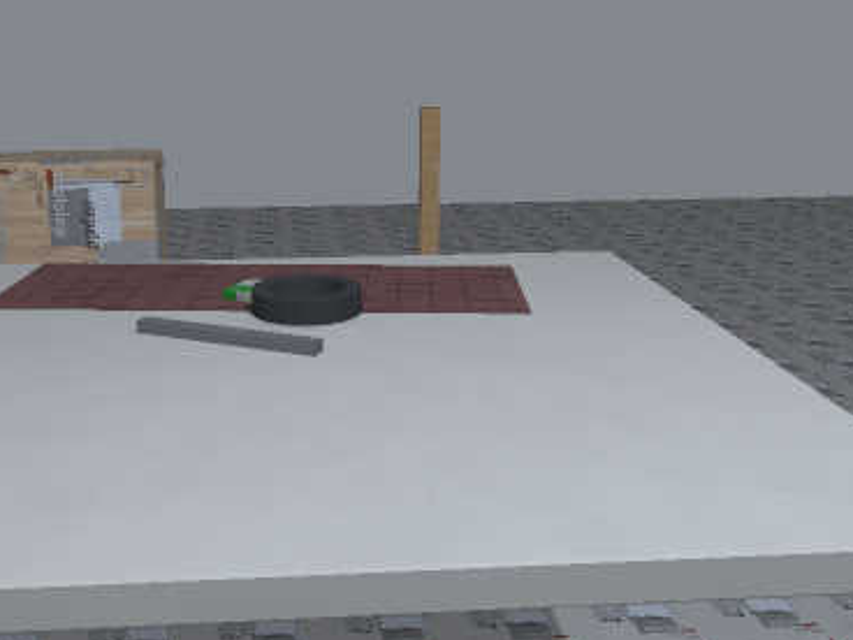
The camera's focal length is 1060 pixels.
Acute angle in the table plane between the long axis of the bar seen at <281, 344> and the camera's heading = 70°
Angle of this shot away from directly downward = 74°
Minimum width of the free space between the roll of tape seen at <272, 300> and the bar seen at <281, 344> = 6 cm
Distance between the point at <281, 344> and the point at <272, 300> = 9 cm
